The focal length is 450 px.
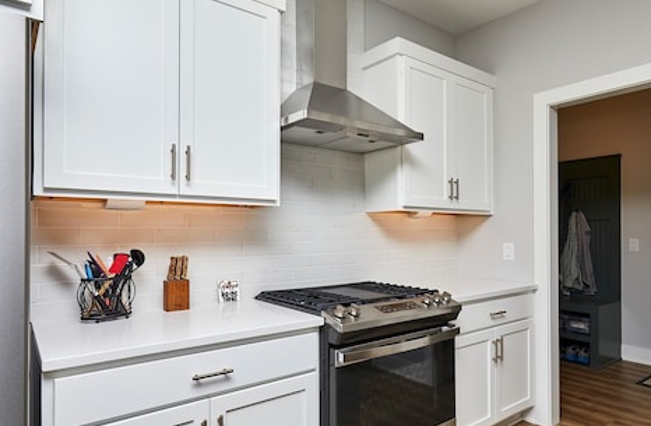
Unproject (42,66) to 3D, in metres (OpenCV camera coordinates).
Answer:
(-0.93, -0.48, 1.55)

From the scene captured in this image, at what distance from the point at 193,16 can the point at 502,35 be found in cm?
221

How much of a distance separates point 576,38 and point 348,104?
155 cm

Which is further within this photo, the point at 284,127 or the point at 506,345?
the point at 506,345

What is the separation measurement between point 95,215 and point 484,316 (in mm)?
2015

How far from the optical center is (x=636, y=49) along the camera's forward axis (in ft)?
8.04

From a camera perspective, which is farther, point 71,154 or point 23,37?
point 71,154

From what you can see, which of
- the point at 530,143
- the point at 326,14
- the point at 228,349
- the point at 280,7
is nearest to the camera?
the point at 228,349

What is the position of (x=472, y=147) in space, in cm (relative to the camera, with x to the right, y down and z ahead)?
(98, -43, 299)

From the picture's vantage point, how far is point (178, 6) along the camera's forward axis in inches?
72.0

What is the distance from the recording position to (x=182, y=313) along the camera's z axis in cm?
193

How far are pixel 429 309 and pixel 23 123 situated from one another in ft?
5.52

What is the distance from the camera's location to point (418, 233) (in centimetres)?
312

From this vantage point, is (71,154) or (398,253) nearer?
(71,154)

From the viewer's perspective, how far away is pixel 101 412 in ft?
4.39

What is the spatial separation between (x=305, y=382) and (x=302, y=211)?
1.03m

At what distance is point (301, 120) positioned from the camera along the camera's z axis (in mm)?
2031

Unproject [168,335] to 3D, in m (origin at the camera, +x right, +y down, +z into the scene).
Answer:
(-0.52, 0.41, 1.52)

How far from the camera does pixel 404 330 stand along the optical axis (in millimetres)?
2015

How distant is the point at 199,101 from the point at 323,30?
3.14 ft

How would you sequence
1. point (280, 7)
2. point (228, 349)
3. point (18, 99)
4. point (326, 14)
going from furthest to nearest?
point (326, 14) > point (280, 7) > point (228, 349) > point (18, 99)

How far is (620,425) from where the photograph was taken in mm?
2779

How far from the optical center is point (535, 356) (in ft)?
9.34
